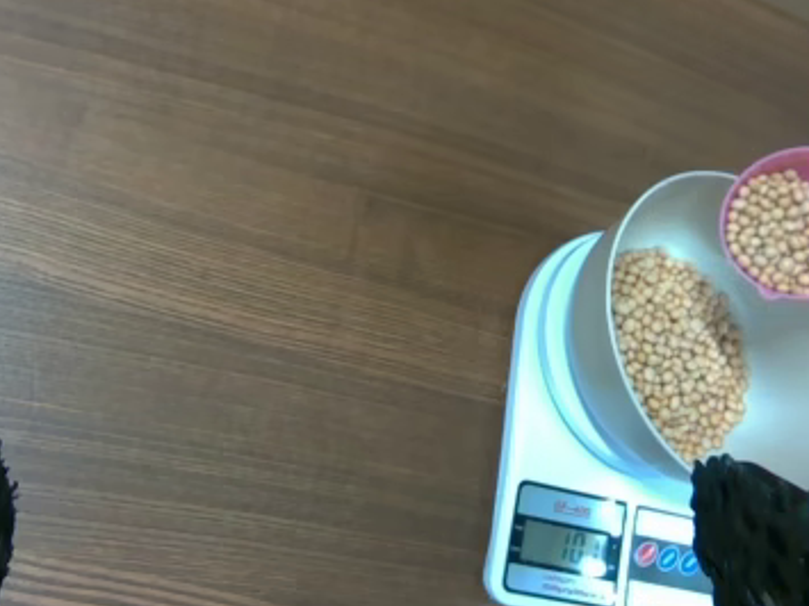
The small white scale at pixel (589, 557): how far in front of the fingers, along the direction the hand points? 20 centimeters
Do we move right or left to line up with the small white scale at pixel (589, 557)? right
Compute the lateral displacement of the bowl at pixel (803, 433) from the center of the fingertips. right: 23 centimeters
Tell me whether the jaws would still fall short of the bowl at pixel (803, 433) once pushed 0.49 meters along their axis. no
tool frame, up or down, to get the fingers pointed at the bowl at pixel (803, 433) down
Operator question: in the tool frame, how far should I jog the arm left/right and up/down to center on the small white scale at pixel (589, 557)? right: 11 centimeters and down: 25 centimeters
